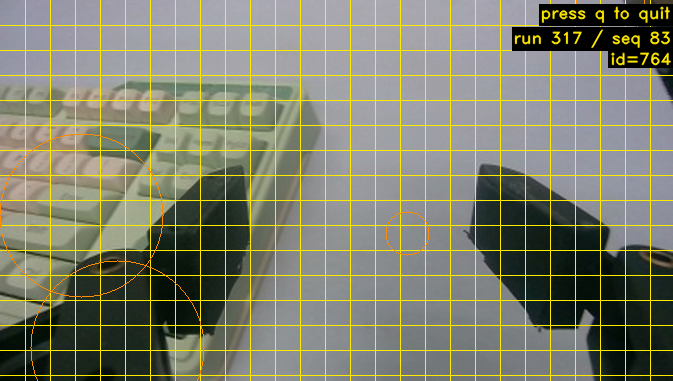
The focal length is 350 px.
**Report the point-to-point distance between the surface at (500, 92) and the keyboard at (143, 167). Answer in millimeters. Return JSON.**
{"estimate_mm": 209}

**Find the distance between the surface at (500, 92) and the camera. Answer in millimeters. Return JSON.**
{"estimate_mm": 213}

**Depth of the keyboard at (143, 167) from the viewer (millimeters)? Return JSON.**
{"estimate_mm": 173}

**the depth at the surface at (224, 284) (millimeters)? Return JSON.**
{"estimate_mm": 79}

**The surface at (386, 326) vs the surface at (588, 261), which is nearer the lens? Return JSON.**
{"estimate": "surface at (588, 261)"}

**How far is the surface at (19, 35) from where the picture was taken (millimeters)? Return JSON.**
{"estimate_mm": 376}

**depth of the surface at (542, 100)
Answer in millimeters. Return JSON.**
{"estimate_mm": 203}

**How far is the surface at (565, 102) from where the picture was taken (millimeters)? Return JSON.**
{"estimate_mm": 200}

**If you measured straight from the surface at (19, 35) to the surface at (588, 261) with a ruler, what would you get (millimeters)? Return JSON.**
{"estimate_mm": 534}

